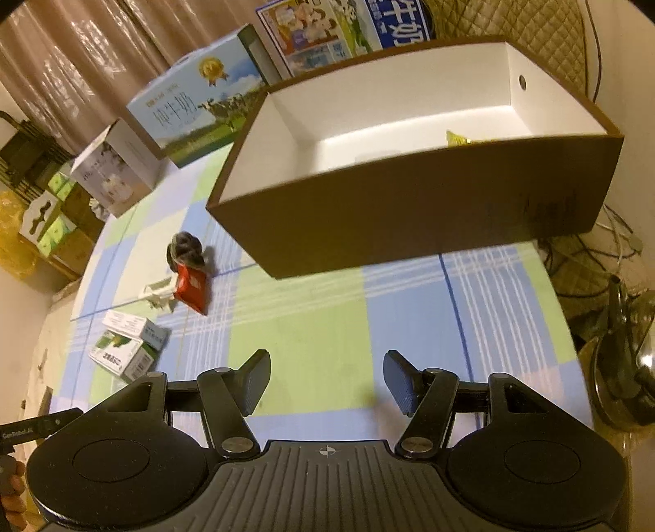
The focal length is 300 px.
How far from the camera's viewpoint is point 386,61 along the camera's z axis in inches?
12.25

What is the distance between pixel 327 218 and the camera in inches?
9.38

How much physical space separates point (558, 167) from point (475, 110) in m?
0.26

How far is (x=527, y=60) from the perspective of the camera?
0.732 ft

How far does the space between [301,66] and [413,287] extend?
487 mm

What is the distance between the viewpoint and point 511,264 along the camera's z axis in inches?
9.31

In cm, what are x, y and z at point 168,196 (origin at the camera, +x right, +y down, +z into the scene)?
(-32.8, -18.1, 55.8)

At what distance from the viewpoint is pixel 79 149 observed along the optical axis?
4.369 ft

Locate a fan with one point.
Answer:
(621,368)

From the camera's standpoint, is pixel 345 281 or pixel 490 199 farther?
pixel 345 281

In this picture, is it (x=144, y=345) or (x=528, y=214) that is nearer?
(x=528, y=214)

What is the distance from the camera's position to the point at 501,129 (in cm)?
31.9

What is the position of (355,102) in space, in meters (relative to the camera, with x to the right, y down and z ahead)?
(0.041, -0.252, 0.373)

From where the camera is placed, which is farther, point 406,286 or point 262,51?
point 262,51

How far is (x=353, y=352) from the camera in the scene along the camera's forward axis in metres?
0.25

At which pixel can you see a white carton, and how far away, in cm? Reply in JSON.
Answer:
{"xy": [134, 327], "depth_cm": 32.9}

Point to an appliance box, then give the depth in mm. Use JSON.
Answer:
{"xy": [119, 172], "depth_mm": 534}

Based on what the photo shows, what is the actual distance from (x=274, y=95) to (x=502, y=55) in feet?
1.06

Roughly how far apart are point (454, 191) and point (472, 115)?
25.4 cm

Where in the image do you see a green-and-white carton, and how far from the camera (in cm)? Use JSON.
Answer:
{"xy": [123, 355], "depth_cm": 31.2}

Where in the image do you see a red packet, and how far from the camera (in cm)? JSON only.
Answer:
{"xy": [190, 288], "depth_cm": 33.5}

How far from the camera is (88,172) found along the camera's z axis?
50.0 centimetres

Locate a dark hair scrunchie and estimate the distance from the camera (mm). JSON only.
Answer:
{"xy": [184, 246], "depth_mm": 352}
